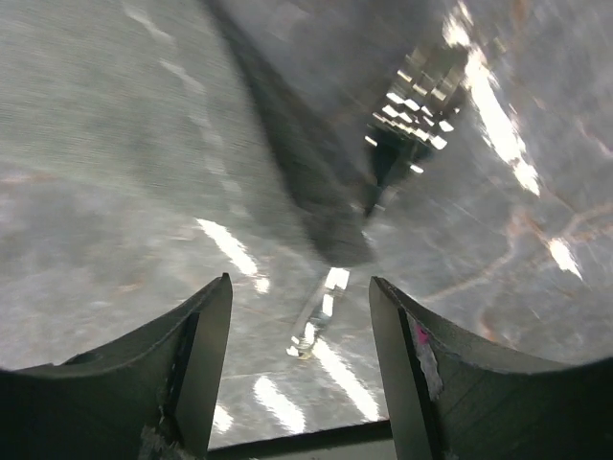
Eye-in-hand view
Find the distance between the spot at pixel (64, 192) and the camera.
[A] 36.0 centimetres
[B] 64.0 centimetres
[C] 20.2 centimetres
C
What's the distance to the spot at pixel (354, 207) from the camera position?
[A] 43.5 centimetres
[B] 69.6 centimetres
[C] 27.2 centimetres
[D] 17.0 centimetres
D
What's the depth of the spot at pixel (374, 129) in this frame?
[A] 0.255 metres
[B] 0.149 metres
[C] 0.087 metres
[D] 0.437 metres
B
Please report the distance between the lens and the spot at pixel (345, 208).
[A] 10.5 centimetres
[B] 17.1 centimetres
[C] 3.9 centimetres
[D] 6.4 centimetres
B
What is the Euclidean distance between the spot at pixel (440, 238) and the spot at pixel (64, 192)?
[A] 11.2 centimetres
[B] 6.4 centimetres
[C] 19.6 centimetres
C
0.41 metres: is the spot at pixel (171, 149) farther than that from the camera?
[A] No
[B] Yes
A
